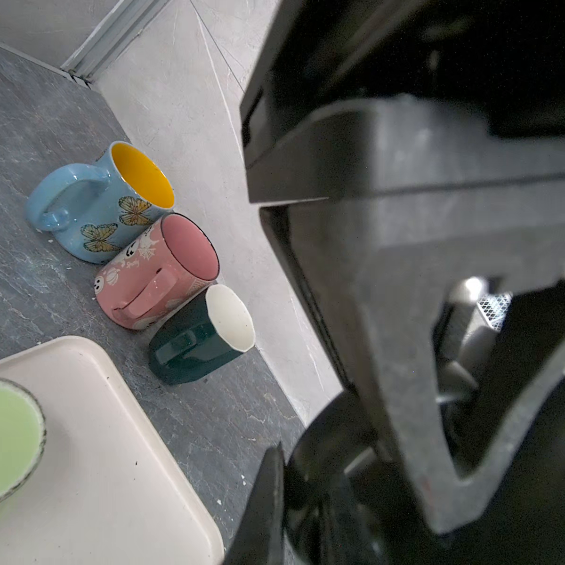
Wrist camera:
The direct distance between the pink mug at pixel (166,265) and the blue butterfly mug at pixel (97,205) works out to 95 mm.
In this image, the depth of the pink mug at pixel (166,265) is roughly 325 mm.
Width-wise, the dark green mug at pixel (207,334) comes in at 75 mm.
